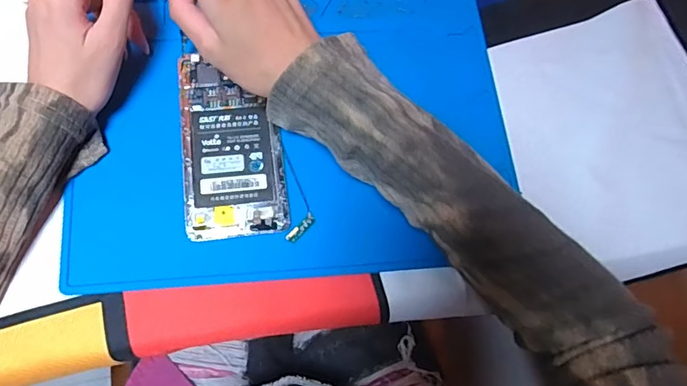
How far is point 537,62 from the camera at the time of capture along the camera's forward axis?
394 millimetres

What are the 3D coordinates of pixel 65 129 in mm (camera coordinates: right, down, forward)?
(-180, -41, 285)

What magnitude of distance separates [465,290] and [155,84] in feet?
0.879

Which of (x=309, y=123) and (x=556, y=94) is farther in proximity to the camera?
(x=556, y=94)

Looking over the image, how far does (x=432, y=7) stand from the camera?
0.392 m

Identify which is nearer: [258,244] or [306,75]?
[306,75]

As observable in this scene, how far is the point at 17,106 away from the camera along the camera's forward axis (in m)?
0.279

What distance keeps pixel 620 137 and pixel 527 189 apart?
0.274 feet

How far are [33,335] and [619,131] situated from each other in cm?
43.7

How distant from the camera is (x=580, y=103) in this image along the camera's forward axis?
1.285 feet

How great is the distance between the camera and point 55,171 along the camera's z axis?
290 millimetres

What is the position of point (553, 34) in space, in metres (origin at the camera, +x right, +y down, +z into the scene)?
(0.166, -0.129, 0.405)

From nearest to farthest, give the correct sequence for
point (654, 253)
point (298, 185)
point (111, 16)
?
point (111, 16), point (298, 185), point (654, 253)

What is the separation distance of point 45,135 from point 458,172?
10.08 inches

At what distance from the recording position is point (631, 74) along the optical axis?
395 mm

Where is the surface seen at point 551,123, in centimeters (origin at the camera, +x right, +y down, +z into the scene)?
(15.5, -5.5, 38.6)

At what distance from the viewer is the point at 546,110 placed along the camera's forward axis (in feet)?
1.267

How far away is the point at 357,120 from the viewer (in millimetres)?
288

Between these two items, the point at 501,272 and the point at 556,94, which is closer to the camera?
the point at 501,272

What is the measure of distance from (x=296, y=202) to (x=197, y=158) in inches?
3.01

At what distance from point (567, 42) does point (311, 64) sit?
231 millimetres

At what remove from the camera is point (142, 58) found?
34.0 cm

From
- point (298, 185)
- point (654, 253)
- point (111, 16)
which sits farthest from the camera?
point (654, 253)
